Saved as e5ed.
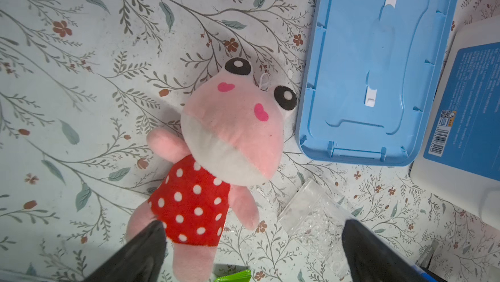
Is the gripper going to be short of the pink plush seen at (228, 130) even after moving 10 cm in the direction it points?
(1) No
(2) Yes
(1) No
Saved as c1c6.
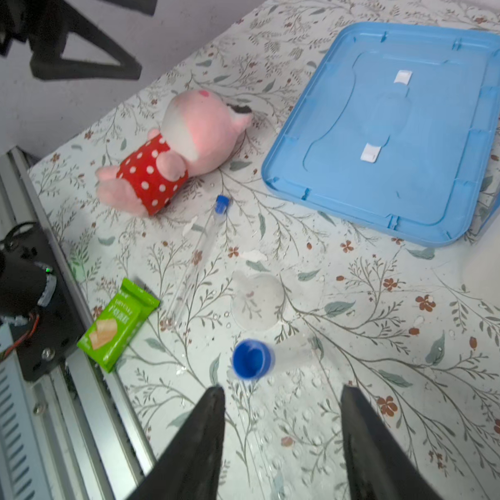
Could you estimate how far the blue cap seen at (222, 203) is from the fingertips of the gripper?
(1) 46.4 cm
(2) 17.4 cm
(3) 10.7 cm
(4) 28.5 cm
(4) 28.5 cm
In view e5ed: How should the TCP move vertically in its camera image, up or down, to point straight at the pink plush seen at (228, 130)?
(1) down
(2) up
(2) up
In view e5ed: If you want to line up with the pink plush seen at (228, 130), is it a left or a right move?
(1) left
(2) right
(1) left
